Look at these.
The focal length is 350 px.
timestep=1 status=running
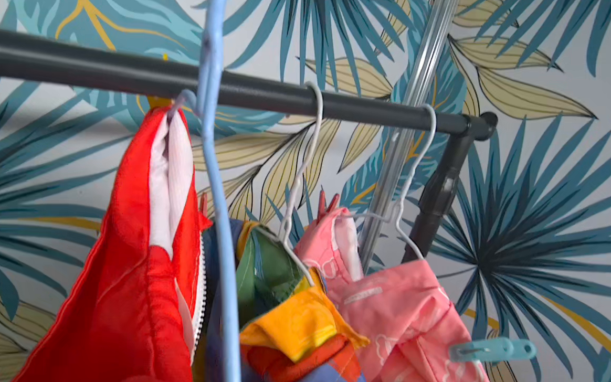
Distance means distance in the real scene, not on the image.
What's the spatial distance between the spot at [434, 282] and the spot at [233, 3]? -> 48.5 cm
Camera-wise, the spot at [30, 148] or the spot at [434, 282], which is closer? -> the spot at [434, 282]
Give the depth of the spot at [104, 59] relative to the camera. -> 16.5 cm
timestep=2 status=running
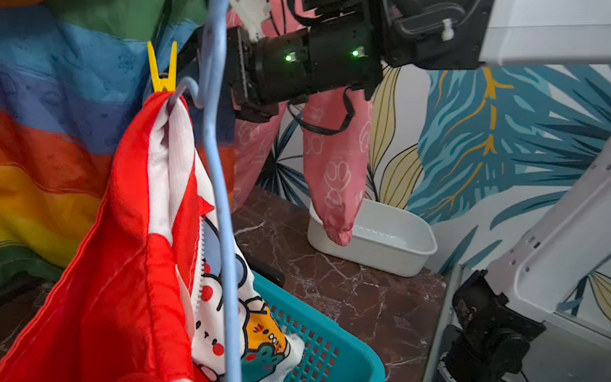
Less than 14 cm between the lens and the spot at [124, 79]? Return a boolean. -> false
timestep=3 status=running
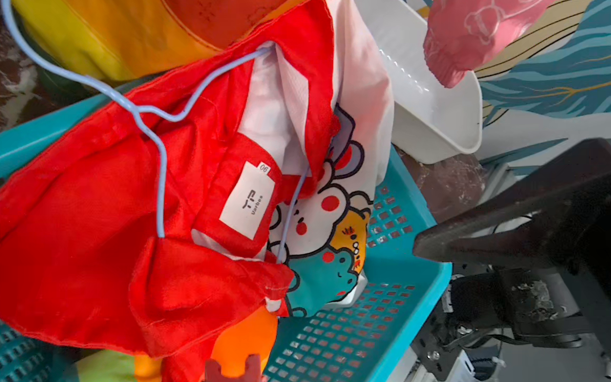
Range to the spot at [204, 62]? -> 22.8 cm
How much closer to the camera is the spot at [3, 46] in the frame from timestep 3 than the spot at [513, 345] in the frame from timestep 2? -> 18.1 cm
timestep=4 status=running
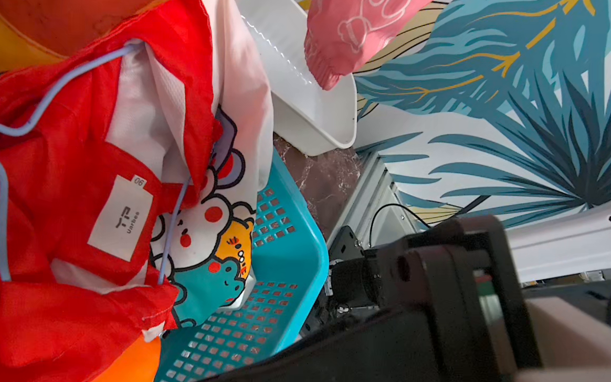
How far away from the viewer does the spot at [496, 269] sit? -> 11.6 cm
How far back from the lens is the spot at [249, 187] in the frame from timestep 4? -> 26.9 cm
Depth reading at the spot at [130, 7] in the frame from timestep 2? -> 26.8 cm
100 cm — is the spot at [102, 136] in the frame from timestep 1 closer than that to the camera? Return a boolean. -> true
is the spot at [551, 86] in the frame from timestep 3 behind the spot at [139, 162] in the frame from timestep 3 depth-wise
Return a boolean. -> true
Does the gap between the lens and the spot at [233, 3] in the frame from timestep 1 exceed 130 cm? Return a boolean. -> false
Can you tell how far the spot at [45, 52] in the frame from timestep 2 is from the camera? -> 27.9 cm
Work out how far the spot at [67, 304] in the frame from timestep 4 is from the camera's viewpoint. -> 15.8 cm
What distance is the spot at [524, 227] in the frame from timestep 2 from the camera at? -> 75.7 cm
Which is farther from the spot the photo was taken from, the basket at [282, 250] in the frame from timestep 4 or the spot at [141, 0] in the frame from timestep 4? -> the basket at [282, 250] in the frame from timestep 4
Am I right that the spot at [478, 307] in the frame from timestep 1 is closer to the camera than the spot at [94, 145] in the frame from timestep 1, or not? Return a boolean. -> false
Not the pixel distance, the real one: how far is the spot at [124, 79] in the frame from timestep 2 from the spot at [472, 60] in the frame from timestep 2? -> 28.8 cm
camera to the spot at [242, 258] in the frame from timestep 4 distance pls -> 28.8 cm
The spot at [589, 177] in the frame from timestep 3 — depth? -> 16.6 cm
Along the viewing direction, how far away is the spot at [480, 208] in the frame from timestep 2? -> 77.6 cm
